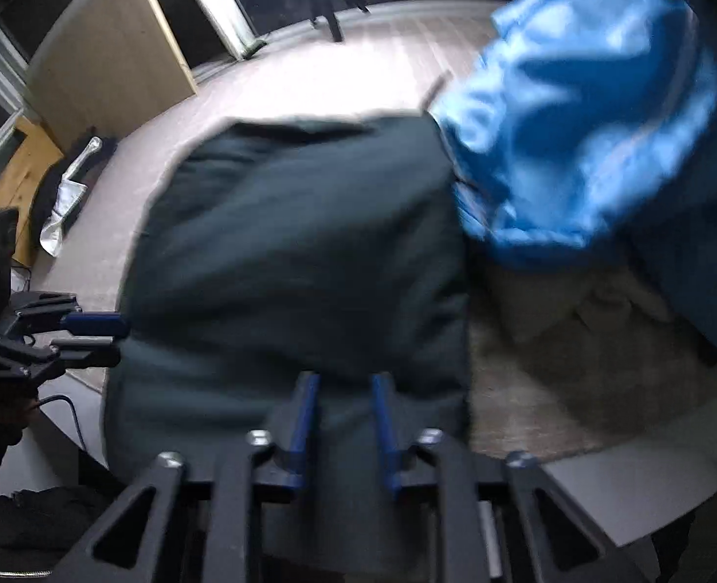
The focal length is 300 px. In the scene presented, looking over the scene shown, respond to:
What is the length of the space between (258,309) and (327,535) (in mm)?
102

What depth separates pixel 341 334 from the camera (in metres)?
0.130

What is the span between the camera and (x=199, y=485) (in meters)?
0.058

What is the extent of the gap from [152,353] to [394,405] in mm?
133

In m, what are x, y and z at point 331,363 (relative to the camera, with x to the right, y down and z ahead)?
(-0.012, 0.031, 0.127)

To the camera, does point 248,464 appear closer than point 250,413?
Yes

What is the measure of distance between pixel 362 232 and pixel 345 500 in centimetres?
11.2

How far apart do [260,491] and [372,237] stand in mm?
109

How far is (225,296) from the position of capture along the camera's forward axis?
0.136 m

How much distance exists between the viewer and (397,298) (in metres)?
0.131

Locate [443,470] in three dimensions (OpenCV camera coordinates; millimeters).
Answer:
(21, 44, 63)

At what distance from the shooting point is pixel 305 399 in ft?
0.317

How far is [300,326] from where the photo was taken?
0.131 meters

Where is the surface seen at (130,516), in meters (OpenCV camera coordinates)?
(-0.052, 0.052, 0.039)

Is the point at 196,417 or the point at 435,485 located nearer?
the point at 435,485

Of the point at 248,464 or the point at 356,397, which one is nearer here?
the point at 248,464

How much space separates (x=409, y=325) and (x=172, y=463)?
10.4 cm

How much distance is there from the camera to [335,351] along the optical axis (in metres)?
0.128

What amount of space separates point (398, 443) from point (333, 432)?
4.4cm

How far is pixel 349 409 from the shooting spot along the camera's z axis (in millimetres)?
118

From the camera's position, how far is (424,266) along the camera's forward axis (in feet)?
0.442
